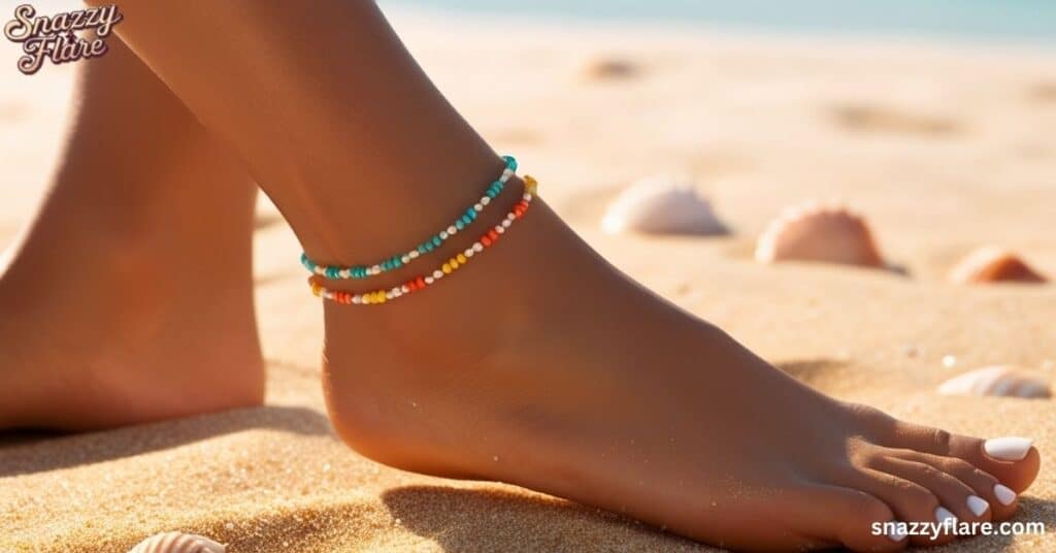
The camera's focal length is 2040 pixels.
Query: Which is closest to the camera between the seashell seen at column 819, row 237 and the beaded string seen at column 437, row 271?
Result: beaded string
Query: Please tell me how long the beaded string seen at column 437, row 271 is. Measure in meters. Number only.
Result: 0.077
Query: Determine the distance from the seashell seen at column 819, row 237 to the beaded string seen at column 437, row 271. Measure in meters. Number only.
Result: 0.398
